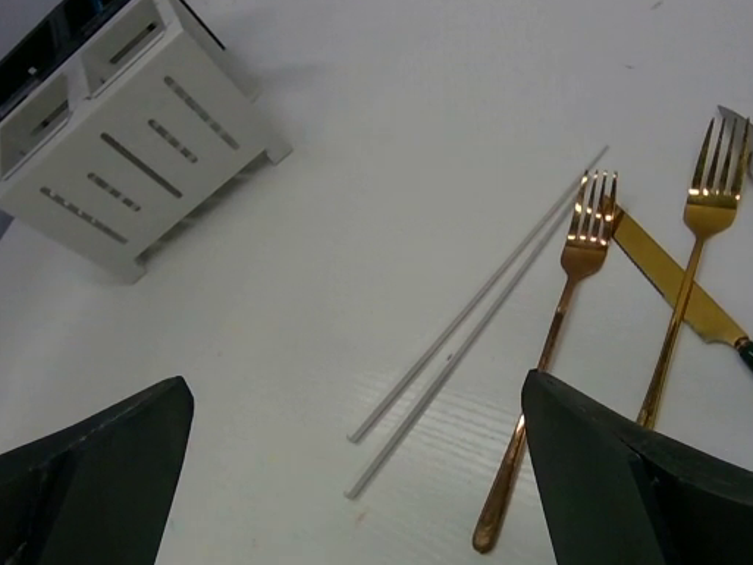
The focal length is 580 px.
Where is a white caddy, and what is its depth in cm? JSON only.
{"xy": [124, 134], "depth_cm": 41.6}
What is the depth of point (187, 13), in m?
0.45
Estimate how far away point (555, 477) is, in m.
0.12
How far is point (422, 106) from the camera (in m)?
0.43
